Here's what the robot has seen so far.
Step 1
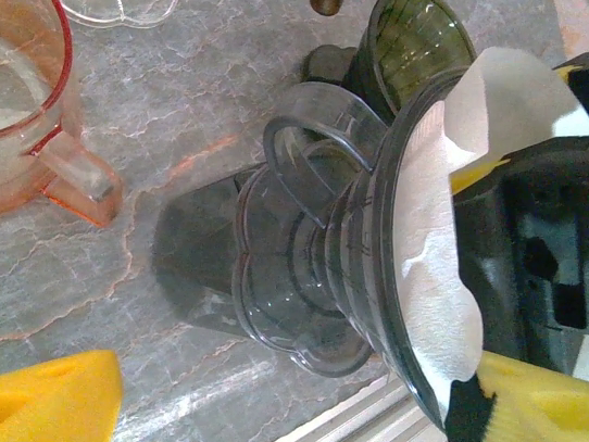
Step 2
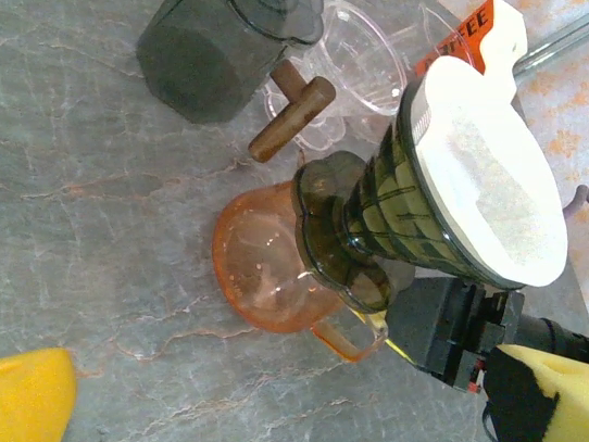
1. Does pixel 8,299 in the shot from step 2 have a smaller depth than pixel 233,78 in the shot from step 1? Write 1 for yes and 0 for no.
1
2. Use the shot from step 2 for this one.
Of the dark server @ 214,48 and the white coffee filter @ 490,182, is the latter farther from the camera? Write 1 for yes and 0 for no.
0
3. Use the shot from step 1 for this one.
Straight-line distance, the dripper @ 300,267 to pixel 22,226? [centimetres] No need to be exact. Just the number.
14
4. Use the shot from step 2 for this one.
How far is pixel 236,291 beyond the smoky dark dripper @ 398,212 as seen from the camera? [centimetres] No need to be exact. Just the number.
10
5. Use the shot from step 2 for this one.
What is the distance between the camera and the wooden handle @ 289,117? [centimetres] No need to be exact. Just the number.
29
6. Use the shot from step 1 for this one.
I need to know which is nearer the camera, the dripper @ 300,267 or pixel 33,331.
dripper @ 300,267
